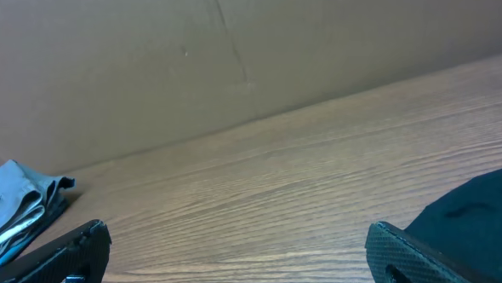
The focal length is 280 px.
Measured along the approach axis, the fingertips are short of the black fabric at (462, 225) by 12 cm.
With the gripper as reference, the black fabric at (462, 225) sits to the right.
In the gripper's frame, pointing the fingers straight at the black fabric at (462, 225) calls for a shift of 20 cm to the right and 11 cm down.
